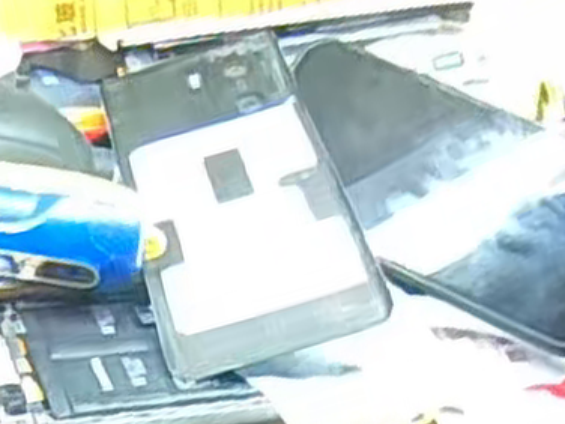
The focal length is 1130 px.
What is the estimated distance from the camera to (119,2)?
0.281 m

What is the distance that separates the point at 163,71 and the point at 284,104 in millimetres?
59

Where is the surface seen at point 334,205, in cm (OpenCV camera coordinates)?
(1.8, -0.2, 39.1)

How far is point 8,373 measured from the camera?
13.33 inches

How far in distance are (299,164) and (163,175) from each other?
0.050 meters

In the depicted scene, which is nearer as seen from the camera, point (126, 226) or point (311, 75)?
point (126, 226)

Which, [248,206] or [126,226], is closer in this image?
[126,226]

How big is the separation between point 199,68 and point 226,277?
0.372 ft

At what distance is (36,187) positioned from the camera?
14.10 inches

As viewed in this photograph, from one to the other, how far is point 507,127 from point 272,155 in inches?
3.37

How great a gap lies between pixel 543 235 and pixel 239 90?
127 millimetres

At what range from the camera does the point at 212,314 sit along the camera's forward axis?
1.201 feet

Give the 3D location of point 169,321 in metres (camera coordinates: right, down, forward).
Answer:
(-0.037, 0.035, 0.363)

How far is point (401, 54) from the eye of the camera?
493mm

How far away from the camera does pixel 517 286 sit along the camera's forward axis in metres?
0.399

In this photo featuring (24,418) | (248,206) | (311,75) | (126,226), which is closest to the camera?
(24,418)

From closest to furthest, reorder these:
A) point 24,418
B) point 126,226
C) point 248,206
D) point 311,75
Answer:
1. point 24,418
2. point 126,226
3. point 248,206
4. point 311,75

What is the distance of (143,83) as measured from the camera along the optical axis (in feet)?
1.490

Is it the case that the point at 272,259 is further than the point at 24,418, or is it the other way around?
the point at 272,259

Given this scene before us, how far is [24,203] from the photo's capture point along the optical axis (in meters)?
0.354

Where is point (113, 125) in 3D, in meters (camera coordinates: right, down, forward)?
(-0.066, -0.034, 0.437)

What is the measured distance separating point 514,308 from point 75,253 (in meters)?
0.152

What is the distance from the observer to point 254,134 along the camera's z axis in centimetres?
41.9
